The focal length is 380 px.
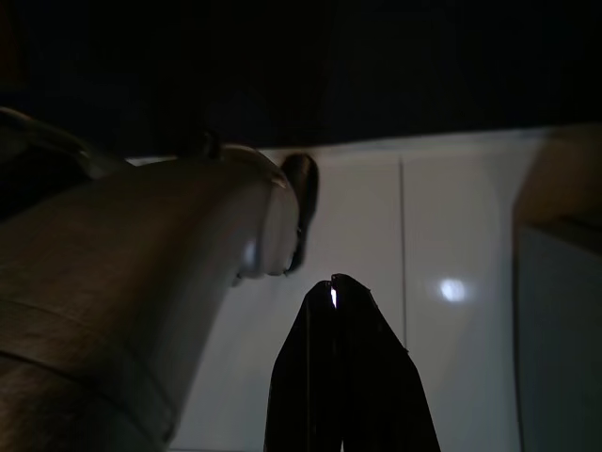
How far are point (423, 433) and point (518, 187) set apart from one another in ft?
2.133

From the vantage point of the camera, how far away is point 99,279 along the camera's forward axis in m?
0.127

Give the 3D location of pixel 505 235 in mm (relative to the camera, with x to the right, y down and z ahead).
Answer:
(334, 27, 620)

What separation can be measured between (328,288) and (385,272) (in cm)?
56.8

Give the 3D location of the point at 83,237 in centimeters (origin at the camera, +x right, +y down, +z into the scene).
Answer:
(-7.9, 0.7, 13.7)

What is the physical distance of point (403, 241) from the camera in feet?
2.075

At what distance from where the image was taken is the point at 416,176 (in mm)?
619

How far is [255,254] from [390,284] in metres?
0.409

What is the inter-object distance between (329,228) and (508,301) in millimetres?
320

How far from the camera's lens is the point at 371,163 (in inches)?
24.56

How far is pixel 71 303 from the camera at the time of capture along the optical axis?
0.390ft

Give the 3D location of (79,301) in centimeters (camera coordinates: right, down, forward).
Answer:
(-7.0, 2.6, 12.0)

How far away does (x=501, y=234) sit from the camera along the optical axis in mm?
620

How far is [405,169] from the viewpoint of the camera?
2.031 feet

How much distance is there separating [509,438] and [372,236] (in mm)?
423

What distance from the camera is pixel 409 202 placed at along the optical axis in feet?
2.049

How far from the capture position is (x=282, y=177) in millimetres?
332

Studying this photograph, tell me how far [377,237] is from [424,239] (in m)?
0.077
